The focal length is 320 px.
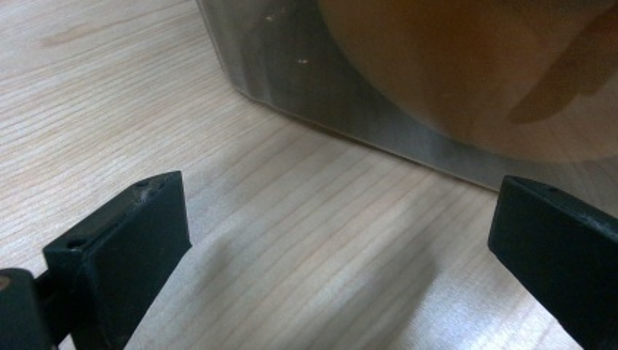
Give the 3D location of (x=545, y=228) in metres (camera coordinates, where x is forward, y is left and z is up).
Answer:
(0.072, -0.054, -0.012)

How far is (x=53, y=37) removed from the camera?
14.6 cm

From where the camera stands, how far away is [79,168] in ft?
0.394

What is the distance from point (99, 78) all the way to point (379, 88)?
0.121 meters

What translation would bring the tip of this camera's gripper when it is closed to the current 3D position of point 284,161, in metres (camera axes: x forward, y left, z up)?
(0.015, 0.019, 0.013)

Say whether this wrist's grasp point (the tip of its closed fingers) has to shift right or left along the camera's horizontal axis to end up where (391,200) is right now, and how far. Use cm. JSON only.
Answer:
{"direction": "right", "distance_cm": 2.3}

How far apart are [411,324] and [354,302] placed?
0.067ft

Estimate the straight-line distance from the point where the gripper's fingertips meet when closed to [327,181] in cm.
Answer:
1.4

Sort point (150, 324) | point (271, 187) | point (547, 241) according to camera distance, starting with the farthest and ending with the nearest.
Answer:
point (271, 187) → point (150, 324) → point (547, 241)

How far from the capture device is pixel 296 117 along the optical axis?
0.452 feet

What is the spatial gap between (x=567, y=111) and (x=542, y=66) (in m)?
0.018

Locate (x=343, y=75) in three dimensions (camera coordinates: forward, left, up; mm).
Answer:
(104, -11, 33)

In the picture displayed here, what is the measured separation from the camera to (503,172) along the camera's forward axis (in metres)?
0.100

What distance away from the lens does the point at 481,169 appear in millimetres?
108

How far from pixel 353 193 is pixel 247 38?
68 mm

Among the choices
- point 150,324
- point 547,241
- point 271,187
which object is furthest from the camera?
point 271,187

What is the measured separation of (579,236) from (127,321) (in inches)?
3.74

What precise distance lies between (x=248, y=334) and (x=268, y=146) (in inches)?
2.74

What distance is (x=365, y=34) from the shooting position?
0.293 ft

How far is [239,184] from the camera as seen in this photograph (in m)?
0.122

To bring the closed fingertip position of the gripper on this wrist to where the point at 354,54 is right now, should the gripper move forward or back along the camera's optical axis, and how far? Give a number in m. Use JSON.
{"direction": "back", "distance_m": 0.018}

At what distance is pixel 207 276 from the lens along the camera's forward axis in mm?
108

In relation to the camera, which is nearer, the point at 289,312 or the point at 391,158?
the point at 289,312

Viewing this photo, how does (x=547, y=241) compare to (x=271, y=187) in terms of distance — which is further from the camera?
(x=271, y=187)

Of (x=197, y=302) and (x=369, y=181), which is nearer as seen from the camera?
(x=197, y=302)

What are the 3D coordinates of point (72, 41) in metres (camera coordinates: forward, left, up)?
(0.145, 0.110, 0.062)

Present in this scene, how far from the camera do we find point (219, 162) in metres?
0.126
